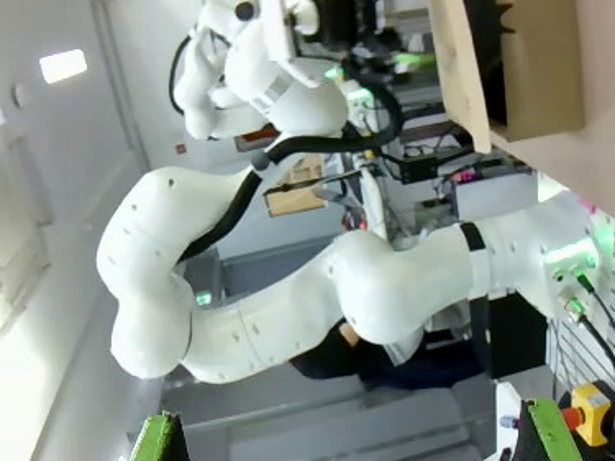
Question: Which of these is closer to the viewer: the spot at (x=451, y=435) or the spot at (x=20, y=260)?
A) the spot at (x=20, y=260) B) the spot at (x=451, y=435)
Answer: A

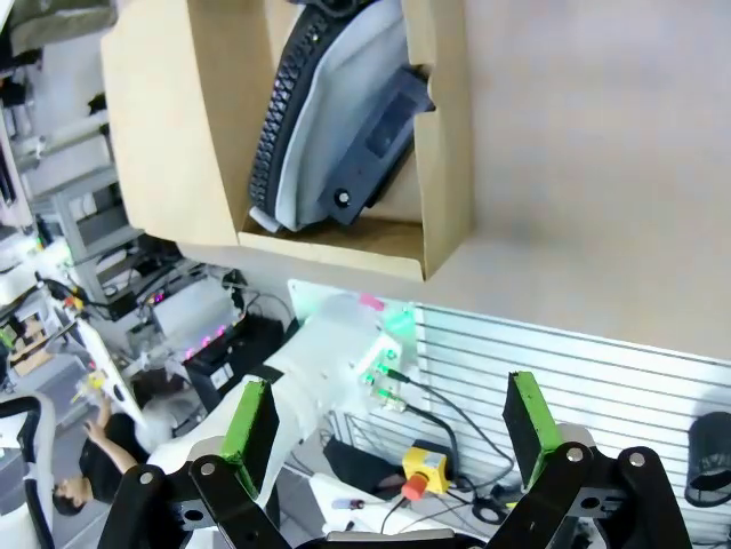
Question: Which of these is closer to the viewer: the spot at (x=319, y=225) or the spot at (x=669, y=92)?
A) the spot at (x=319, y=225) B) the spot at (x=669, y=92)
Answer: B

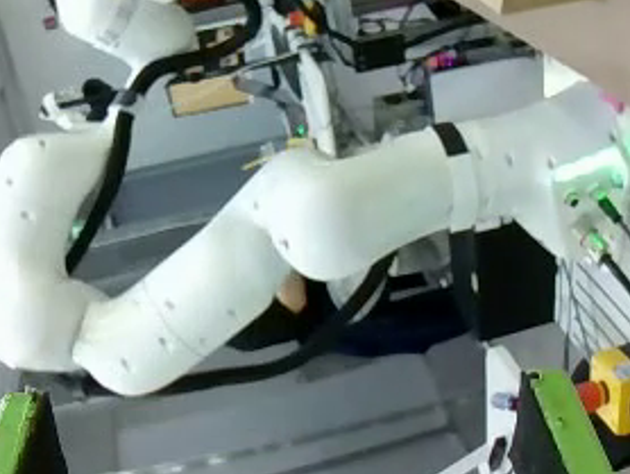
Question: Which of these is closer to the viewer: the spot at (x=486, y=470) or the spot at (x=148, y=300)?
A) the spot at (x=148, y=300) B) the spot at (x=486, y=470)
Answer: A

